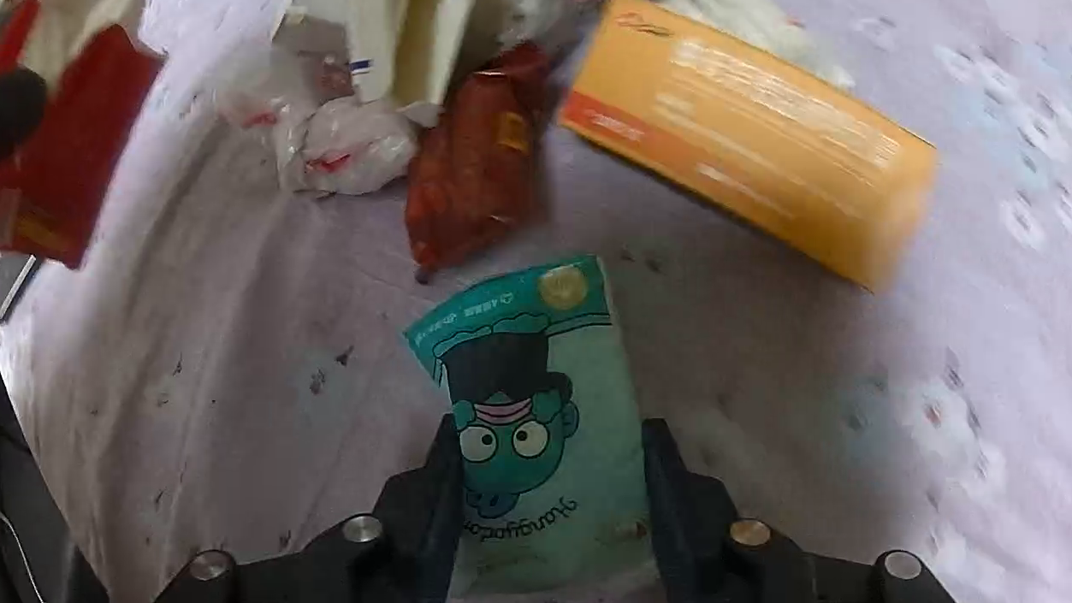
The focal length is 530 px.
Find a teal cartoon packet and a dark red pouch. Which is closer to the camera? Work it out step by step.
Teal cartoon packet: pixel (543, 387), depth ≈ 10.1 cm
Dark red pouch: pixel (475, 148), depth ≈ 13.9 cm
Comparison: 10.1 < 13.9
Closer: teal cartoon packet
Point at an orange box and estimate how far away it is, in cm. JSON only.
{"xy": [749, 131], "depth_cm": 11.7}
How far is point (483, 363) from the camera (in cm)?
10.3
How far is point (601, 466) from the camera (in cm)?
9.6
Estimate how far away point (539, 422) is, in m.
0.099
